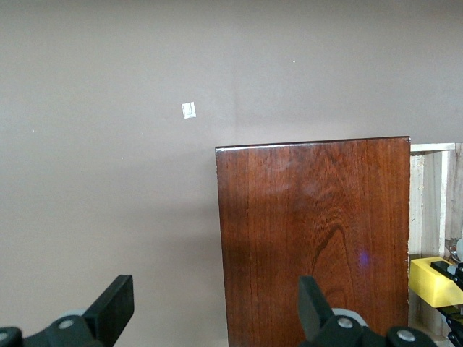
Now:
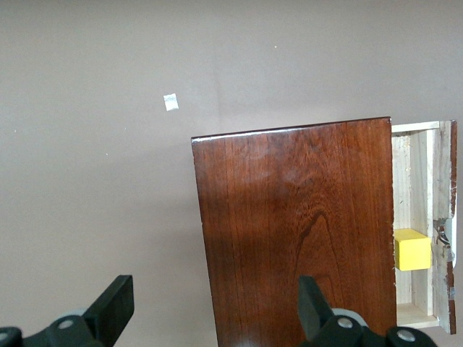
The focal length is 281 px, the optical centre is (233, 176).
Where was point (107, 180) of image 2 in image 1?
[121, 183]
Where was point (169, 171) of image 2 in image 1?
[183, 178]
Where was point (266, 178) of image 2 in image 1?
[286, 190]
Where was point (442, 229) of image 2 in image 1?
[454, 249]
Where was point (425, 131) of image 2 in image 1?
[441, 151]
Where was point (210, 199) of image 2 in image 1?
[231, 209]
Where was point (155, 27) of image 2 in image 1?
[178, 37]
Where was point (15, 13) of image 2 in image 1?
[43, 17]
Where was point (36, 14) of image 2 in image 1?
[63, 19]
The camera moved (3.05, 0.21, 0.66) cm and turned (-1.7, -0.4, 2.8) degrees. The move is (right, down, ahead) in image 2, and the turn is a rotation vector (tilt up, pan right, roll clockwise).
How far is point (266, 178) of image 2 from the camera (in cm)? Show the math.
In image 1: (286, 190)
Lens distortion: small
Corrected for the turn = (286, 190) rotated by (1.7, 0.4, -2.8) degrees = (288, 179)
Shift in x = 288 - 266 = 22 px
Pixels from centre = 288 - 233 = 55 px
Depth = (focal length · move right - pixels from centre · move ahead) / shift = (281 · 3.05 - 55 · 0.66) / 22 = (857.05 - 36.3) / 22 = 820.75 / 22 = 37.3 cm
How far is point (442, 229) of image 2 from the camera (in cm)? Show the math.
In image 1: (454, 249)
Lens distortion: small
Corrected for the turn = (454, 249) rotated by (1.7, 0.4, -2.8) degrees = (459, 230)
Shift in x = 459 - 442 = 17 px
Pixels from centre = 459 - 233 = 226 px
Depth = (focal length · move right - pixels from centre · move ahead) / shift = (281 · 3.05 - 226 · 0.66) / 17 = (857.05 - 149.16) / 17 = 707.89 / 17 = 41.6 cm
